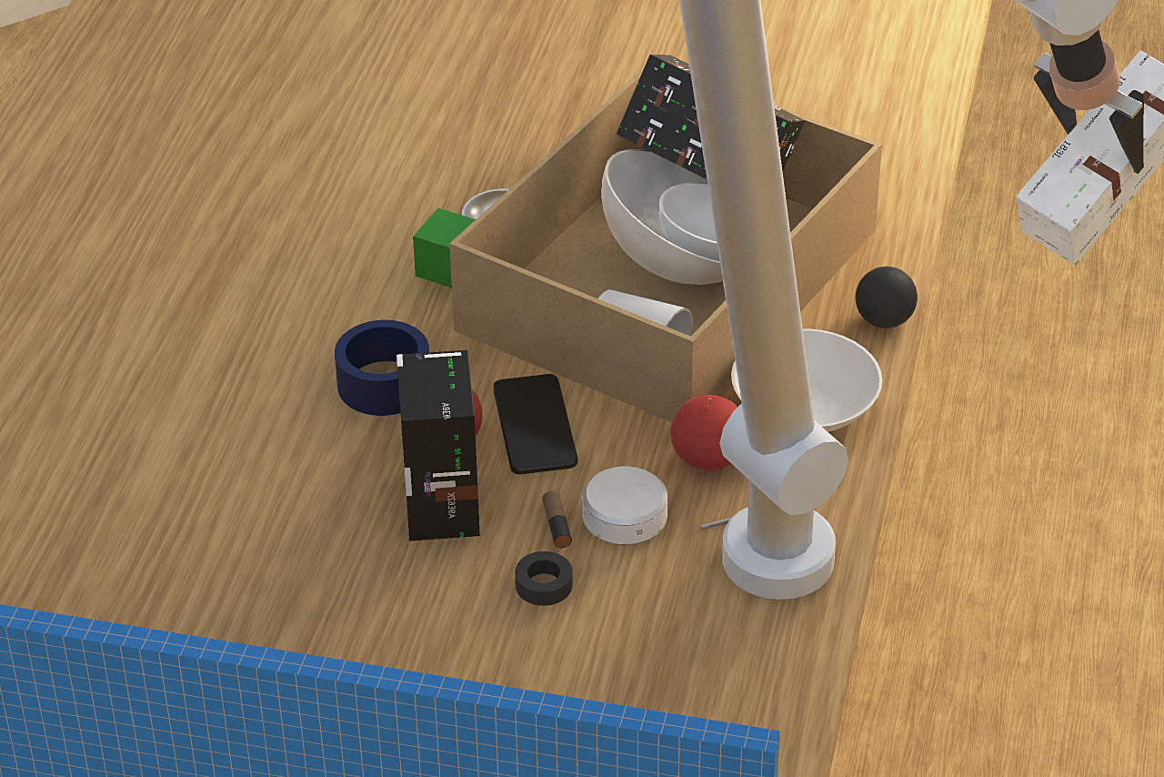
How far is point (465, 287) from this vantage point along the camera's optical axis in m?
2.957

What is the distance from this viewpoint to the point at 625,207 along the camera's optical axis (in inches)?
116.19

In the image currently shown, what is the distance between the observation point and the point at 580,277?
10.077ft

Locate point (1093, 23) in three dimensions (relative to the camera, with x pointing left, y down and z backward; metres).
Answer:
(-0.448, -0.320, -2.436)

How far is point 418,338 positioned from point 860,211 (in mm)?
522

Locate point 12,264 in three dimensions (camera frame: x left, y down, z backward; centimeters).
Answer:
(63.6, -13.9, -310.4)

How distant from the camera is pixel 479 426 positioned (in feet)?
9.329

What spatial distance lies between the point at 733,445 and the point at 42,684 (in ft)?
2.797

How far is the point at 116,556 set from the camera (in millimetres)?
2752

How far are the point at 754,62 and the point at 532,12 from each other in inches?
49.13

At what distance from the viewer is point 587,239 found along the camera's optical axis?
3123mm

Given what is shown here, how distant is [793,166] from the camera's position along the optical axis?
3142 millimetres

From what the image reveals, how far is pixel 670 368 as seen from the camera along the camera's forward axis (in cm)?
284.8

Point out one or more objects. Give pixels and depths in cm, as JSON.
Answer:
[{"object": "can", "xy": [625, 505], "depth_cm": 274.9}, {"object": "box", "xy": [438, 445], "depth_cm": 268.3}]

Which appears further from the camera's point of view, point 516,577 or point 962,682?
point 962,682

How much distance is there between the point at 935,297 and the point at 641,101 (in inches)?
59.01

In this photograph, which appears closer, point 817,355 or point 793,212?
point 817,355

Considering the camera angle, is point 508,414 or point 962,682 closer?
point 508,414
